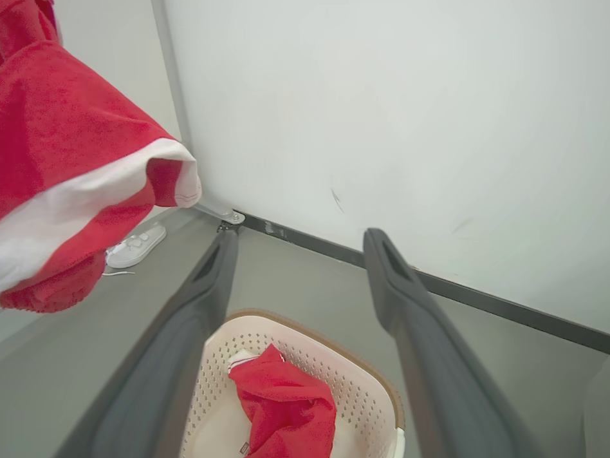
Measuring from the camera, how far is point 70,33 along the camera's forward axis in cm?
53.6

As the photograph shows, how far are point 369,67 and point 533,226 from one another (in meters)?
0.385

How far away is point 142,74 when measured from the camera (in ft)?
2.242

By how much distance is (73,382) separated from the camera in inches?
21.06

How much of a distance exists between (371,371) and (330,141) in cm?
43.5

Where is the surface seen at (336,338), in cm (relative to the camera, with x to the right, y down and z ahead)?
(6.1, 21.4, 62.7)

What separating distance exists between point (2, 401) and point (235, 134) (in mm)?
696

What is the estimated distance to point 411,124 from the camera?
0.559 metres

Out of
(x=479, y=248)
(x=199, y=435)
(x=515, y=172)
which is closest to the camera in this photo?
(x=199, y=435)

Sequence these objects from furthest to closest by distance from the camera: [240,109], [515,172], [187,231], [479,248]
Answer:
[187,231], [240,109], [479,248], [515,172]

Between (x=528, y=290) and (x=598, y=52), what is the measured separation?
0.404m

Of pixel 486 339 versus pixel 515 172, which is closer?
pixel 515 172

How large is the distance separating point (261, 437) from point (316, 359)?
12.7 centimetres

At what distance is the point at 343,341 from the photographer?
2.043 feet

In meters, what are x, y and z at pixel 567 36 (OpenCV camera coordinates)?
(0.331, -0.243, 0.404)

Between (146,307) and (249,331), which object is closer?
(249,331)

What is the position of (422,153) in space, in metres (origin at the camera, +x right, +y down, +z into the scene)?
(0.208, -0.133, 0.576)

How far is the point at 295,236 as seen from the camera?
84.4 centimetres

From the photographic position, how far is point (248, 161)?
2.588ft

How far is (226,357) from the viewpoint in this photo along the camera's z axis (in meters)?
0.495

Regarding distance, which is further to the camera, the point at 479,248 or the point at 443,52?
the point at 479,248

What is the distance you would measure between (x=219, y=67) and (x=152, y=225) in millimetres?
431

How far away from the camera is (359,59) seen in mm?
543
